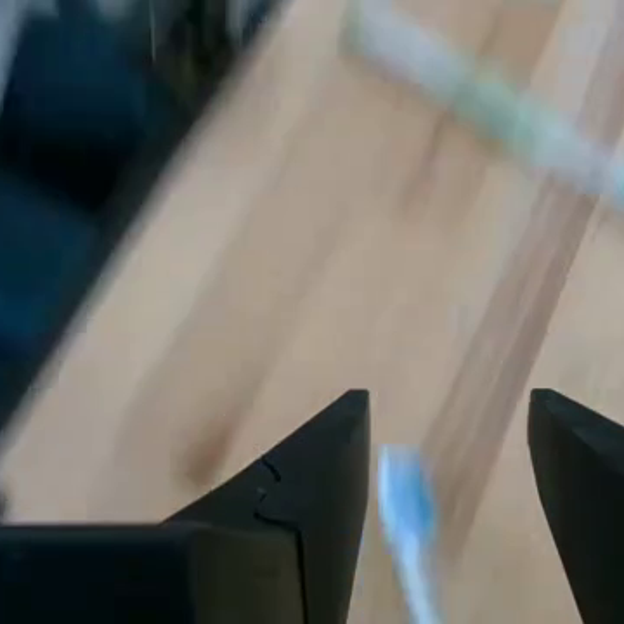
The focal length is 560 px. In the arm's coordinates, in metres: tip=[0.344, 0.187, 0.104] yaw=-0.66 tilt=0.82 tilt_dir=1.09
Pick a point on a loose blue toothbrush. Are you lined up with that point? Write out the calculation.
Loose blue toothbrush: at (406, 519)
Spot straight below the gripper: (476, 484)
Gap right in the picture ≈ -0.025 m
Gap up in the picture ≈ -0.012 m
Picture right, in the arm's axes = (cos(yaw), sin(yaw)) = (cos(-0.66), sin(-0.66)) = (0.790, -0.613)
Picture up, in the arm's axes = (-sin(yaw), cos(yaw)) = (0.613, 0.790)
Move = gap right × picture right + gap up × picture up = -0.025 × (0.790, -0.613) + (-0.012) × (0.613, 0.790) = (-0.027, 0.006) m
Goal = tip + move = (0.344, 0.187) + (-0.027, 0.006) = (0.317, 0.193) m
Length of the move = √((-0.027)² + 0.006²) = 0.028 m
Lined up (within 0.02 m)? 0.028 ≥ 0.02, so no
